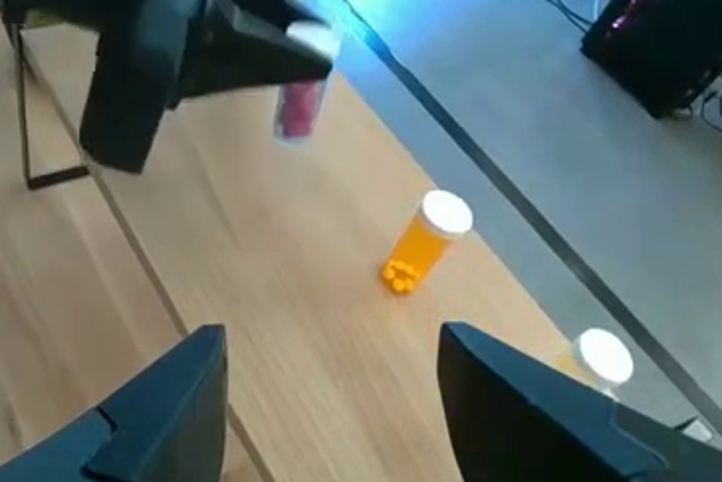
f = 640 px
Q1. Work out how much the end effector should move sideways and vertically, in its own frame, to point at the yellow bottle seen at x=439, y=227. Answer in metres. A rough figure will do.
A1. Right by 0.07 metres; down by 0.05 metres

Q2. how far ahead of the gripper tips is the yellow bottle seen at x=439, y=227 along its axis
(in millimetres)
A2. 203 millimetres

